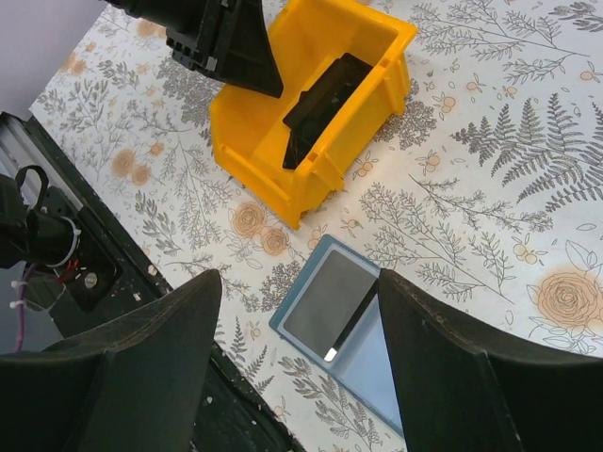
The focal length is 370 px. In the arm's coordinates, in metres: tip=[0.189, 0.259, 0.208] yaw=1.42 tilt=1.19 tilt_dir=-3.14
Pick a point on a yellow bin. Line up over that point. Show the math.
Yellow bin: at (313, 32)
Going straight down, the gripper lands at: (382, 313)
Gap right in the image ≈ -0.037 m
Gap up in the image ≈ 0.254 m
Image right, in the arm's axes = (cos(yaw), sin(yaw)) = (cos(1.42), sin(1.42)) = (0.150, 0.989)
Image up, in the arm's axes = (-sin(yaw), cos(yaw)) = (-0.989, 0.150)
Move = gap right × image right + gap up × image up = -0.037 × (0.150, 0.989) + 0.254 × (-0.989, 0.150) = (-0.257, 0.002) m
Goal = tip + move = (0.189, 0.259) + (-0.257, 0.002) = (-0.068, 0.261) m
Length of the move = √((-0.257)² + 0.002²) = 0.257 m
Lined up to begin with (within 0.02 m)? 0.257 ≥ 0.02, so no
